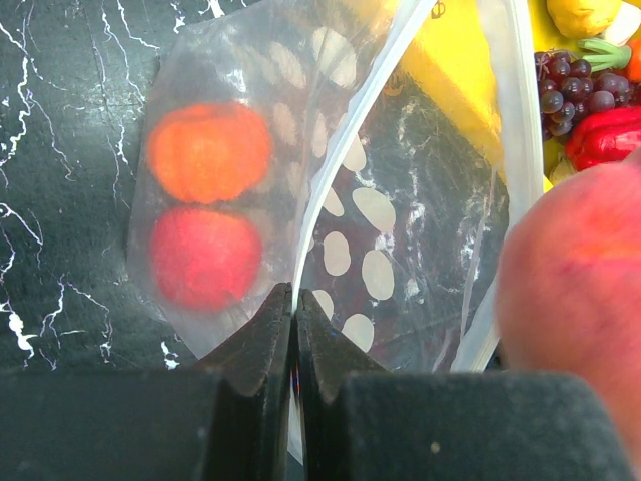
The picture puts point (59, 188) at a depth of 29.8 cm.
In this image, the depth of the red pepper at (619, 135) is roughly 40.9 cm.
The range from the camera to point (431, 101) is 41.5 cm.
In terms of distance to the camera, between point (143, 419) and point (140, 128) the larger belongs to point (140, 128).
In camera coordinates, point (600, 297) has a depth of 8.3 cm.
